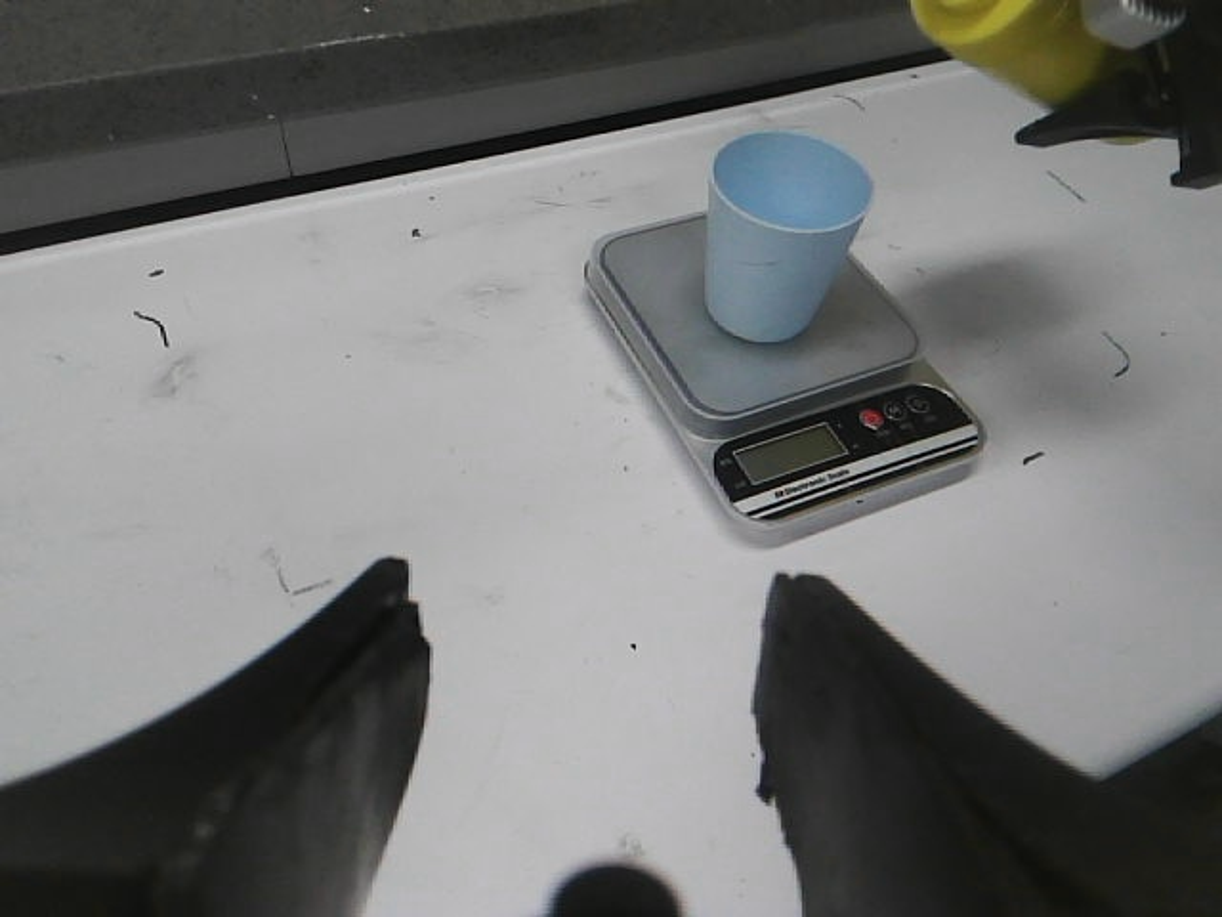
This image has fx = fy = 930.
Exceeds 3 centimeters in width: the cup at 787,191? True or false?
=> True.
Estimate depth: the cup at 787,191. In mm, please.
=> The cup at 787,191 sits about 465 millimeters away.
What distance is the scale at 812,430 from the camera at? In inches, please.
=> Somewhere near 18.2 inches.
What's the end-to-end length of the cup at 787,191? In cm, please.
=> I'd put the cup at 787,191 at 10.2 centimeters.
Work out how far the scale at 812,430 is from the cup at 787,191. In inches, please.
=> Roughly 4.7 inches in a straight line.
